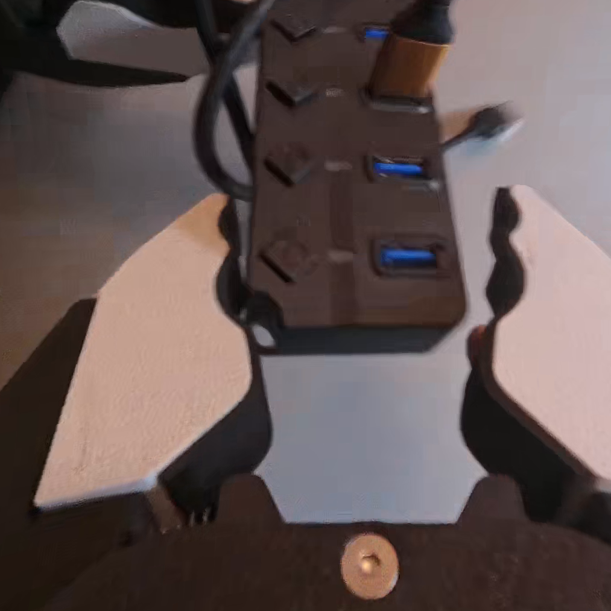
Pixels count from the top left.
1. Pixel 587,220 or pixel 388,108: which one is nearer the camera?
pixel 388,108
2. Need to know if pixel 344,595 is further from the camera than the hub located at 342,147. Return a boolean.
false
3. In terms of distance from the camera, does pixel 601,272 exceed pixel 423,410? Return a boolean.
false
4. What is the depth value of pixel 405,196?
4.0 inches
5. Please tell me the depth of pixel 321,278 as seen from the camera.
3.8 inches
6. How far apart are the hub located at 342,147 and pixel 321,278 in real space, point to point?
1.3 inches
